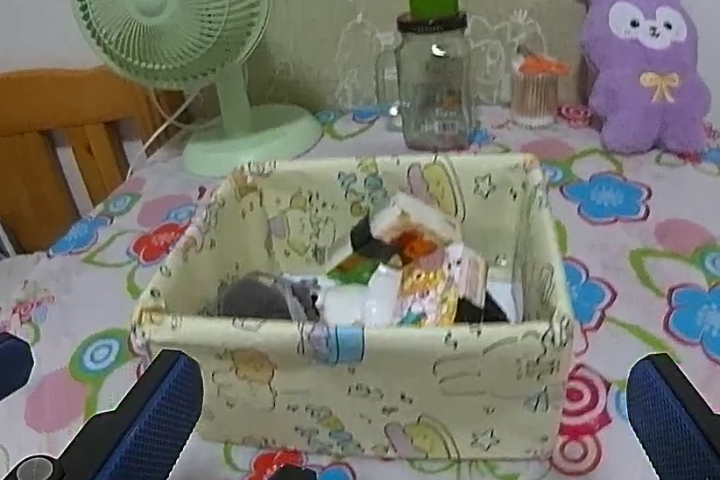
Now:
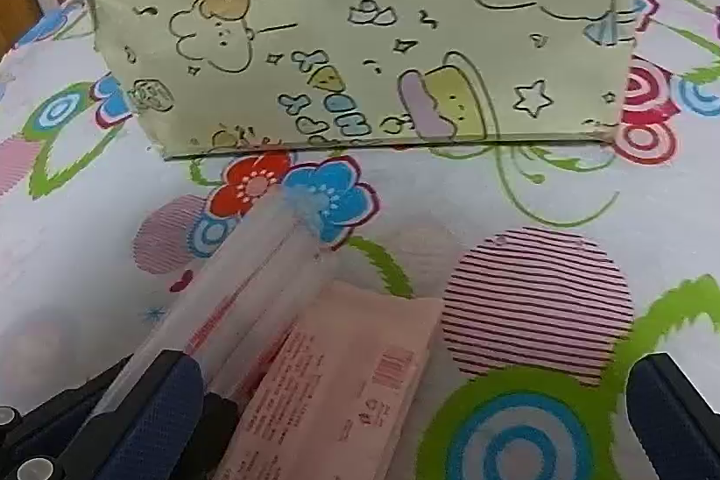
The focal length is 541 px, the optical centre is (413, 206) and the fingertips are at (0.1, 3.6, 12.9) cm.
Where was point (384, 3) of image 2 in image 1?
[373, 387]
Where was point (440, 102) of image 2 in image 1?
[415, 440]
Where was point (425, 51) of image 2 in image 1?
[404, 413]
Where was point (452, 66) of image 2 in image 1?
[424, 422]
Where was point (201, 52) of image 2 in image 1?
[236, 396]
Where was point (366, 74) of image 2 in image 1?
[361, 423]
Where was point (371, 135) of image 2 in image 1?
[364, 453]
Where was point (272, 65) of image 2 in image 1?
[291, 411]
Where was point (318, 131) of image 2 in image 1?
[324, 447]
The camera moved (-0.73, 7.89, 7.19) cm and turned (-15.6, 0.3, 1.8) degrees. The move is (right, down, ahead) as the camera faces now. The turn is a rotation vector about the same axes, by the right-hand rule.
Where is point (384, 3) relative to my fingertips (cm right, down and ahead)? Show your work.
In image 1: (373, 387)
Lens distortion: too large to triangulate
Depth ≈ 16.0 cm
Right of the camera ≈ -0.9 cm
Down from the camera ≈ -6.4 cm
From the fingertips = (right, down, depth) - fingertips = (-0.9, -6.4, 16.0) - (0.1, 3.6, 12.9) = (-1.0, -10.0, 3.1) cm
Would closing now pinch that exact spot? no
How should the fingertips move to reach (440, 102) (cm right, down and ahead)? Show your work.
In image 1: (415, 440)
Lens distortion: too large to triangulate
Depth ≈ 18.9 cm
Right of the camera = (x - centre x) · depth / focal length = (440 - 413) · 18.9 / 541 = 0.9 cm
Down from the camera = (y - centre y) · depth / focal length = (102 - 206) · 18.9 / 541 = -3.6 cm
From the fingertips = (right, down, depth) - fingertips = (0.9, -3.6, 18.9) - (0.1, 3.6, 12.9) = (0.8, -7.2, 6.0) cm
Would closing now pinch that exact spot? no
